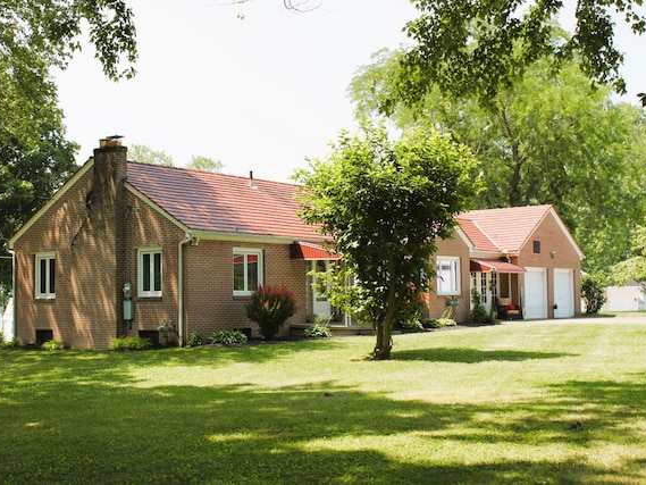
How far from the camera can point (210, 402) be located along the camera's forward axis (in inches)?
405

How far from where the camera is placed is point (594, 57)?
11215mm

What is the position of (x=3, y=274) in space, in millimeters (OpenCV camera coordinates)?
(-15171, 1512, 36280)

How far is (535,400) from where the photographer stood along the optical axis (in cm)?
958

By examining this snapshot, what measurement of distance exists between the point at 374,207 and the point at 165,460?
9654 mm

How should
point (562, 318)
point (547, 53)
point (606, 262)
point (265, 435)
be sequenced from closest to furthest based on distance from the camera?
point (265, 435) → point (547, 53) → point (562, 318) → point (606, 262)

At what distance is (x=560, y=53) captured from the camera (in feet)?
39.5

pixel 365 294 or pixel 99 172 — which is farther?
pixel 99 172

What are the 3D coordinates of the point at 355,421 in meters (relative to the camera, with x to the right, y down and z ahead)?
(0.36, 1.94, 8.31)

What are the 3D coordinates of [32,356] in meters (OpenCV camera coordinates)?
(-7.98, 3.12, 20.95)

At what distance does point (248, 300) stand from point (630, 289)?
5086 cm

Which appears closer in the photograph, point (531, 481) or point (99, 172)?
point (531, 481)

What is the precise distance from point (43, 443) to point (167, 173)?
721 inches

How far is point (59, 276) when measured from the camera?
24754mm

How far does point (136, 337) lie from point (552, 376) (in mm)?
13101

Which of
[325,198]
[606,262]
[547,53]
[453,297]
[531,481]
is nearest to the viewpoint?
[531,481]

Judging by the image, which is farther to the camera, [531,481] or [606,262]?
[606,262]

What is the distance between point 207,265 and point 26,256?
7704mm

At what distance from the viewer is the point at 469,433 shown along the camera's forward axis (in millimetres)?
7487

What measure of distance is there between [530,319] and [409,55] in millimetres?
25399

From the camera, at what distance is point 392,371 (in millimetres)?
13540

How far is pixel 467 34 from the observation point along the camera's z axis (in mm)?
12037

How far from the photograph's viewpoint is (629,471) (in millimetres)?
5980
